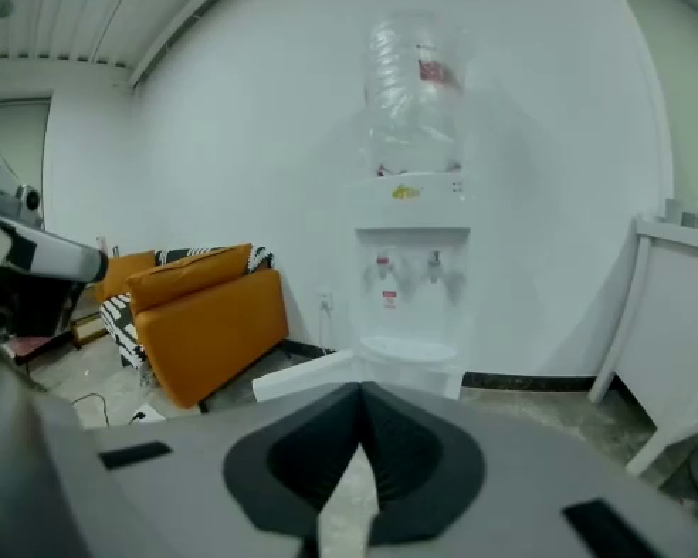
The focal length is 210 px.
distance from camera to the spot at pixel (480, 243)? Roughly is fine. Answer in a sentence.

It's roughly 37 cm from the lens.

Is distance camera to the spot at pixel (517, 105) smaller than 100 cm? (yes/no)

Yes

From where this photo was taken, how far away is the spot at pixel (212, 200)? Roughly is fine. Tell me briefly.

120 cm, roughly.

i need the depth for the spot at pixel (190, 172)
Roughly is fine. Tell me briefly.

Close to 123 cm.

